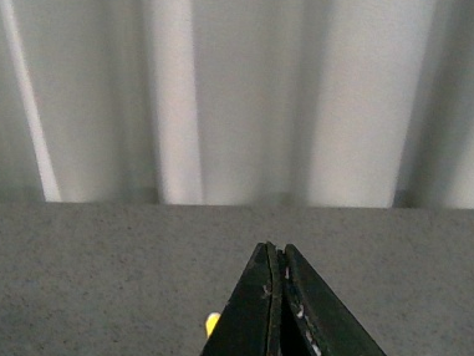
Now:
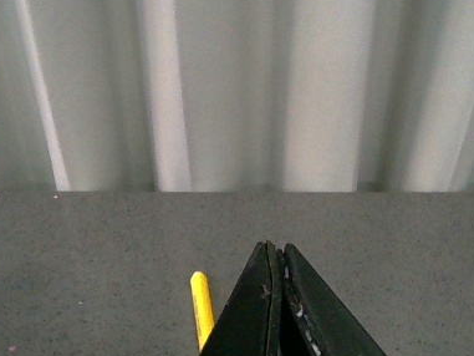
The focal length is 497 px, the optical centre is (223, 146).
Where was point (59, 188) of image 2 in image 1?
[47, 198]
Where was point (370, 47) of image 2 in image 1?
[425, 43]
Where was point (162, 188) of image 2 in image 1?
[168, 200]
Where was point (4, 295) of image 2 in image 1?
out of view
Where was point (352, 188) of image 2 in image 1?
[389, 204]
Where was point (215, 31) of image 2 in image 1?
[238, 19]
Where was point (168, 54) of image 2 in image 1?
[181, 45]
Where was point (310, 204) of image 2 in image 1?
[341, 223]
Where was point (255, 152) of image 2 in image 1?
[276, 159]
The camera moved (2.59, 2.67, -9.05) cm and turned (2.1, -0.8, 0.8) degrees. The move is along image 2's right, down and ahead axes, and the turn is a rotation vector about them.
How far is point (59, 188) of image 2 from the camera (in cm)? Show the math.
Same point in image 1: (47, 198)
Lens distortion: small
Corrected for the turn = (47, 198) rotated by (-2.1, 0.8, -0.8) degrees = (55, 219)
Disparity in y = 219 − 188 = 31 px
Pixels from centre = 219 − 146 = 73 px
Depth = (focal length × move down − pixels from centre × move ahead) ÷ disparity = (497 × 2.67 − 73 × (-9.05)) ÷ 31 = (1326.99 − (-660.65)) ÷ 31 = 1987.64 ÷ 31 = 64.1 cm
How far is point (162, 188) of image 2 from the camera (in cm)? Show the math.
Same point in image 1: (168, 200)
Lens distortion: small
Corrected for the turn = (168, 200) rotated by (-2.1, 0.8, -0.8) degrees = (176, 219)
Disparity in y = 219 − 188 = 31 px
Pixels from centre = 219 − 146 = 73 px
Depth = (focal length × move down − pixels from centre × move ahead) ÷ disparity = (497 × 2.67 − 73 × (-9.05)) ÷ 31 = (1326.99 − (-660.65)) ÷ 31 = 1987.64 ÷ 31 = 64.1 cm
